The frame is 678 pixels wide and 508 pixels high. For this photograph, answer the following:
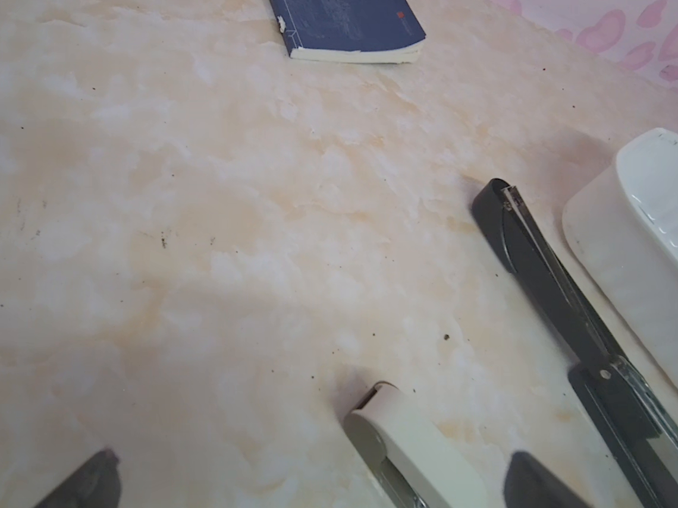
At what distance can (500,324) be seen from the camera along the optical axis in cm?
29.1

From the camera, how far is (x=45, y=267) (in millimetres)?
184

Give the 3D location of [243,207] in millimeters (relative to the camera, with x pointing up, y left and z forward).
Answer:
(27, 60, 244)

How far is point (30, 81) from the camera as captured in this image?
0.22 metres

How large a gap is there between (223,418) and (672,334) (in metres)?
0.32

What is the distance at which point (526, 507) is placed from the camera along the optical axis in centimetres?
8.9

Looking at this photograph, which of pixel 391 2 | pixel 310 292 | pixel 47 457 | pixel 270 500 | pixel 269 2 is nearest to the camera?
pixel 47 457

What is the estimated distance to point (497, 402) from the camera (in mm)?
261

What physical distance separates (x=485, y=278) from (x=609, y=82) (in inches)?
16.48

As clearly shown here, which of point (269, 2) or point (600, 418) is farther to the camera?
point (269, 2)

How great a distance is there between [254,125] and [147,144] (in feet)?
0.24

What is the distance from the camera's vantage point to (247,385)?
0.662 feet

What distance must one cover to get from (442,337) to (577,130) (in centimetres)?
32.9

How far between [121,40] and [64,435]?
23.3 cm

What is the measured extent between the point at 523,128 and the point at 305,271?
0.30m

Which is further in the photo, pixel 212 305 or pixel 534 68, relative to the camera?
pixel 534 68

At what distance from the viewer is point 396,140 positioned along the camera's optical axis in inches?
12.98

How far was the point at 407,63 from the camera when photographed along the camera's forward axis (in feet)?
1.26

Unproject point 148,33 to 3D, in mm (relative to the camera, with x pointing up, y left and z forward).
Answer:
(147, 136, 271)

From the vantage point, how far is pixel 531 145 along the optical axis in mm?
410

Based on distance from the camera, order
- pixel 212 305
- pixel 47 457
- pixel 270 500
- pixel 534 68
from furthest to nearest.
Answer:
1. pixel 534 68
2. pixel 212 305
3. pixel 270 500
4. pixel 47 457

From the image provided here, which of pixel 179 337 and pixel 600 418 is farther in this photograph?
pixel 600 418

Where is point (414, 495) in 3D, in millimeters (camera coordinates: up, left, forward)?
(-109, -36, 200)
